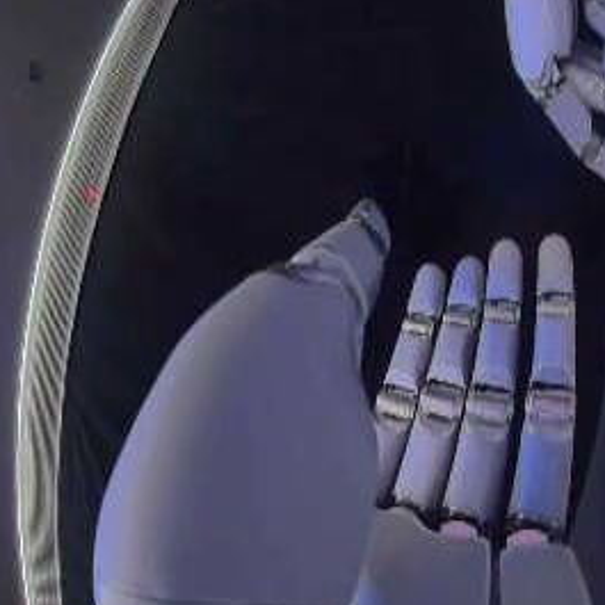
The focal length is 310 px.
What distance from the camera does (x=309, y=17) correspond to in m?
0.770

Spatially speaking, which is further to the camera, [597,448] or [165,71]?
[165,71]

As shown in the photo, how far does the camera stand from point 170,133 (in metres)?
0.984

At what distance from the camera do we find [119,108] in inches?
46.69

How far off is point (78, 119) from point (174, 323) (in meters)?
1.093

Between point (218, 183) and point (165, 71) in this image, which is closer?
point (218, 183)

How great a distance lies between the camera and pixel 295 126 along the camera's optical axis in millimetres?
698

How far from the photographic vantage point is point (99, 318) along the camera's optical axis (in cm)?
102.8

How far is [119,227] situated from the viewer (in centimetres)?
104.6

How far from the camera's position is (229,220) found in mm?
744

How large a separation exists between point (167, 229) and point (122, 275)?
10.36 inches

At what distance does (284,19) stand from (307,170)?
511 millimetres

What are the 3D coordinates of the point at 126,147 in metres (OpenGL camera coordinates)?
(-0.757, 0.536, -1.162)

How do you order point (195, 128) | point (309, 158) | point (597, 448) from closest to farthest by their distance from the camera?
point (597, 448) < point (309, 158) < point (195, 128)

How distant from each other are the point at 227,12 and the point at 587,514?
57.48 inches

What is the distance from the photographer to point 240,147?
778 millimetres

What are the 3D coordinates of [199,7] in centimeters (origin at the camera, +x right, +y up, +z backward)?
(-48.0, 106.8, -113.7)

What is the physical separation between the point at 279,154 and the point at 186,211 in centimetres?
31.7

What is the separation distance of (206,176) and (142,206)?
0.320m

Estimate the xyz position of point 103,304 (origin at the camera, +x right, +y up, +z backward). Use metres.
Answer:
(-0.733, 0.001, -1.019)

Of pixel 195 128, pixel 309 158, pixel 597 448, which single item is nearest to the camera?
pixel 597 448

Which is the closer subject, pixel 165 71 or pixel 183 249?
pixel 183 249

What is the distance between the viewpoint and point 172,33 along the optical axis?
121.7 centimetres
